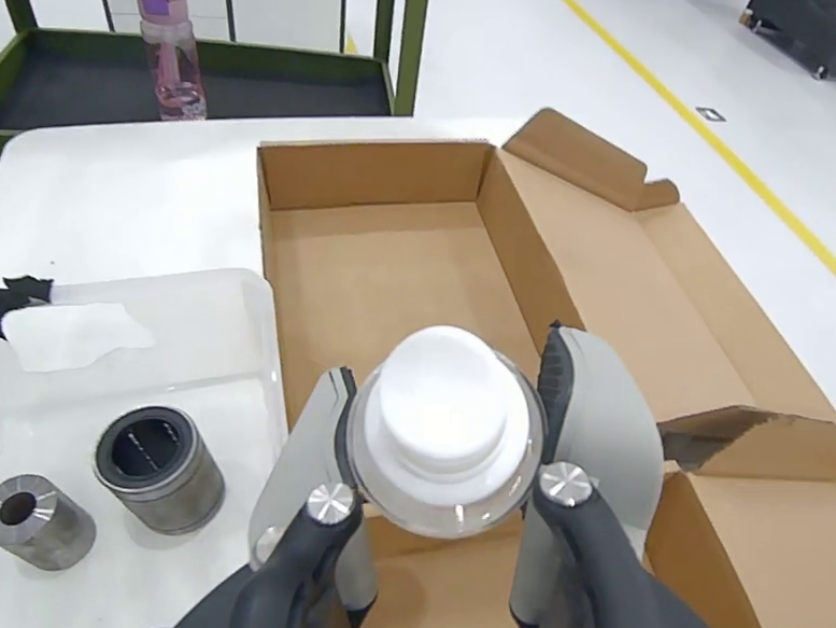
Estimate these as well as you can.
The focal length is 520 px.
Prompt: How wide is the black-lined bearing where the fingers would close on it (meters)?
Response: approx. 0.050 m

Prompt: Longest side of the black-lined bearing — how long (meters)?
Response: approx. 0.080 m

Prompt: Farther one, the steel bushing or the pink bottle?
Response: the pink bottle

